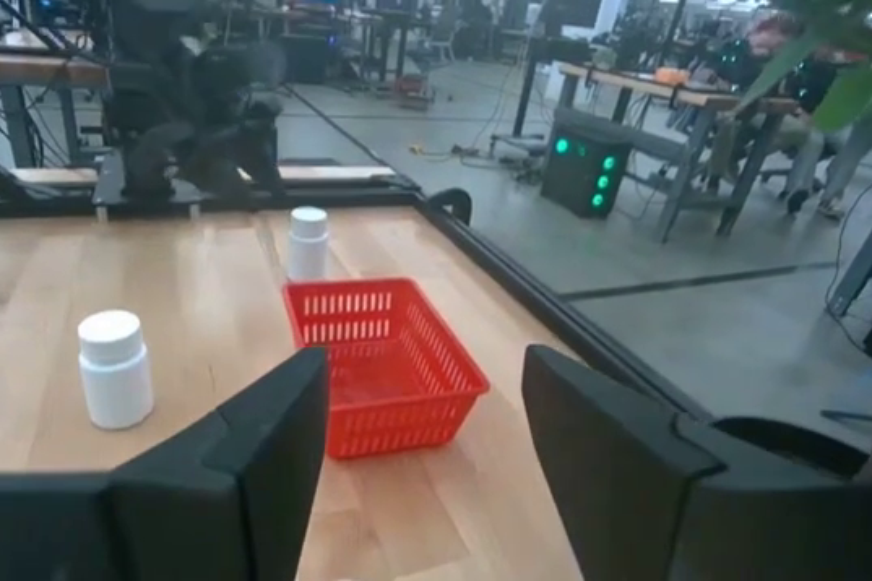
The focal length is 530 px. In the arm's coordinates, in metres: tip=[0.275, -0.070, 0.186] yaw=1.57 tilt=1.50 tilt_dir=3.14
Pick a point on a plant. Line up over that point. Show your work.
Plant: at (833, 34)
Spot straight below the gripper: below the picture
Error right in the picture ≈ 0.121 m
Error up in the picture ≈ 0.084 m
Picture right, in the arm's axes = (cos(yaw), sin(yaw)) = (cos(1.57), sin(1.57)) = (0.001, 1.000)
Picture up, in the arm's axes = (-sin(yaw), cos(yaw)) = (-1.000, 0.001)
Move = error right × picture right + error up × picture up = 0.121 × (0.001, 1.000) + 0.084 × (-1.000, 0.001) = (-0.084, 0.121) m
Goal = tip + move = (0.275, -0.070) + (-0.084, 0.121) = (0.191, 0.051) m
Length of the move = √((-0.084)² + 0.121²) = 0.147 m
Lined up before moving (within 0.02 m)? 0.147 ≥ 0.02, so no
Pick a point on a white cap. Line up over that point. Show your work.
White cap: at (111, 328)
Spot straight below the gripper: below the picture
Error right in the picture ≈ -0.168 m
Error up in the picture ≈ 0.195 m
Picture right, in the arm's axes = (cos(yaw), sin(yaw)) = (cos(1.57), sin(1.57)) = (0.001, 1.000)
Picture up, in the arm's axes = (-sin(yaw), cos(yaw)) = (-1.000, 0.001)
Move = error right × picture right + error up × picture up = -0.168 × (0.001, 1.000) + 0.195 × (-1.000, 0.001) = (-0.195, -0.168) m
Goal = tip + move = (0.275, -0.070) + (-0.195, -0.168) = (0.080, -0.238) m
Length of the move = √((-0.195)² + (-0.168)²) = 0.257 m
Lined up before moving (within 0.02 m)? 0.257 ≥ 0.02, so no
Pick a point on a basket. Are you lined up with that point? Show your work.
Basket: at (406, 378)
Spot straight below the gripper: below the picture
Error right in the picture ≈ 0.029 m
Error up in the picture ≈ 0.261 m
Picture right, in the arm's axes = (cos(yaw), sin(yaw)) = (cos(1.57), sin(1.57)) = (0.001, 1.000)
Picture up, in the arm's axes = (-sin(yaw), cos(yaw)) = (-1.000, 0.001)
Move = error right × picture right + error up × picture up = 0.029 × (0.001, 1.000) + 0.261 × (-1.000, 0.001) = (-0.261, 0.029) m
Goal = tip + move = (0.275, -0.070) + (-0.261, 0.029) = (0.014, -0.041) m
Length of the move = √((-0.261)² + 0.029²) = 0.263 m
Lined up (within 0.02 m)? 0.263 ≥ 0.02, so no
